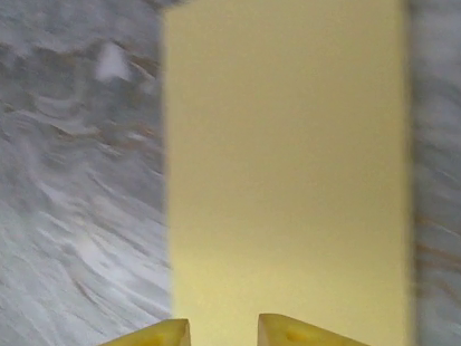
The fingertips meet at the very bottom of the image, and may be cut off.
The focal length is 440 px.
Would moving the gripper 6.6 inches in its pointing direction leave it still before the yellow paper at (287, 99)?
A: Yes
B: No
B
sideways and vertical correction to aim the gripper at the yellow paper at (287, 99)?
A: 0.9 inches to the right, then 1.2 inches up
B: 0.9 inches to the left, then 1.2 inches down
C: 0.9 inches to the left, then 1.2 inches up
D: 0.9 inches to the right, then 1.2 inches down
A
